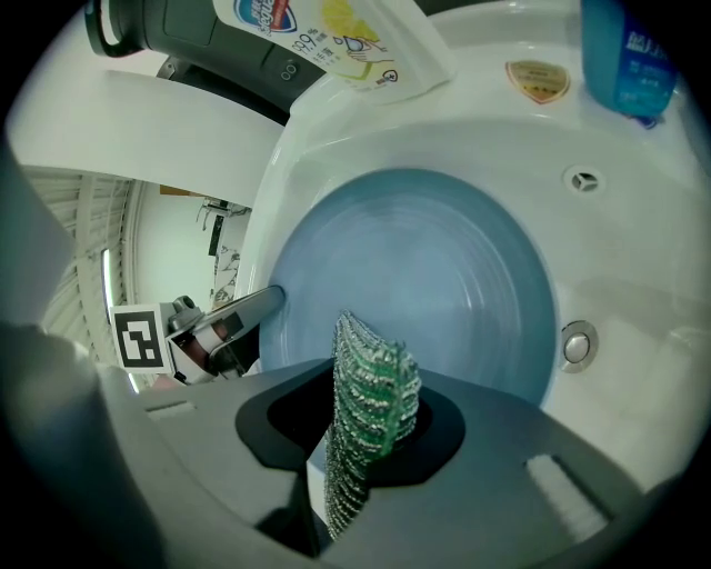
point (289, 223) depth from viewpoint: 22.5 centimeters
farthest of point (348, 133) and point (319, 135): point (319, 135)
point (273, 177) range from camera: 21.4 centimeters
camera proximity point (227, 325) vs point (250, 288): point (227, 325)
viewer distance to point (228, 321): 14.1 centimeters
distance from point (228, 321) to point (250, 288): 11.2 centimeters
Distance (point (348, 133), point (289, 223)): 14.3 centimeters
